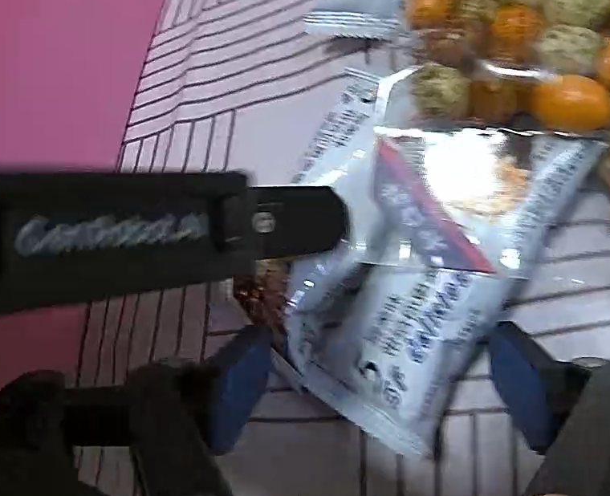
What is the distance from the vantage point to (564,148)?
0.428 feet

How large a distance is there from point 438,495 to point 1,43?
8.19 inches

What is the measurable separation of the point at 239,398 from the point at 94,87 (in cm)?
18.2

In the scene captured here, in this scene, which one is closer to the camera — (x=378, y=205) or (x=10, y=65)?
(x=378, y=205)

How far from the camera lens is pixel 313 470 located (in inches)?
6.36

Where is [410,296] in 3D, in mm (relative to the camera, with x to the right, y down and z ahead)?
(25, 12, 144)

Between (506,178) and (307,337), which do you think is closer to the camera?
(506,178)

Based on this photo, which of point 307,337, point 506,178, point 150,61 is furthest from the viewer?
point 150,61

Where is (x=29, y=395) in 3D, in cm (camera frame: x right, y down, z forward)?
(-4.5, 2.4, 8.8)

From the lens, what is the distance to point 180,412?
84 millimetres

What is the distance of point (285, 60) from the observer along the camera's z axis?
234 mm

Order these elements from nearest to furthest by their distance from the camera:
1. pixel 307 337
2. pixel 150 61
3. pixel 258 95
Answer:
pixel 307 337 < pixel 258 95 < pixel 150 61

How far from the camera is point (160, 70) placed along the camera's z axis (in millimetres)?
273

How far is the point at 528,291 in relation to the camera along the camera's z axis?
5.97 inches

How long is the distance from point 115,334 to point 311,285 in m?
0.10

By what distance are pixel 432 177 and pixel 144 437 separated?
3.74 inches

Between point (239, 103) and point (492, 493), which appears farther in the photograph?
point (239, 103)

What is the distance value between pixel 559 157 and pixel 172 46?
0.21 meters

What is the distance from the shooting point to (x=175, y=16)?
0.29m

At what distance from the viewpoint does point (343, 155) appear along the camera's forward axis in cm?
16.1

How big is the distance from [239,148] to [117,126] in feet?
0.22

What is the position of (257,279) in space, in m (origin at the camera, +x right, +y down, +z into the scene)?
(-0.013, 0.009, 0.163)

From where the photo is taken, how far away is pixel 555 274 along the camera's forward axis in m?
0.15
